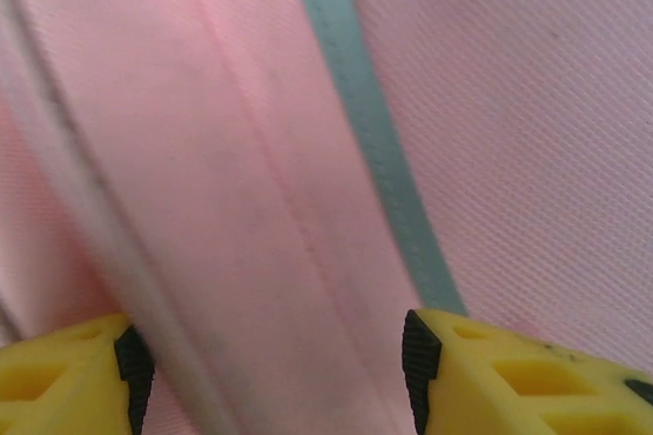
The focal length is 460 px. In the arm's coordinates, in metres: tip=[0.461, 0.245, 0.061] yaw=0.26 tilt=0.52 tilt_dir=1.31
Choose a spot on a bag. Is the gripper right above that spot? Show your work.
Bag: pixel (512, 106)
Spot straight below the gripper: (273, 324)
Offset right in the image ≈ 0.053 m
Offset up in the image ≈ 0.048 m
Image right, in the arm's axes = (cos(yaw), sin(yaw)) = (cos(0.26), sin(0.26)) = (0.966, 0.257)
Image up, in the arm's axes = (-sin(yaw), cos(yaw)) = (-0.257, 0.966)
Move = offset right * image right + offset up * image up = 0.053 * (0.966, 0.257) + 0.048 * (-0.257, 0.966) = (0.039, 0.060) m
Target = tip + move = (0.461, 0.245) + (0.039, 0.060) = (0.500, 0.305) m
Distance to move = sqrt(0.039^2 + 0.060^2) = 0.072 m
Lined up (within 0.02 m)? 0.072 >= 0.02, so no
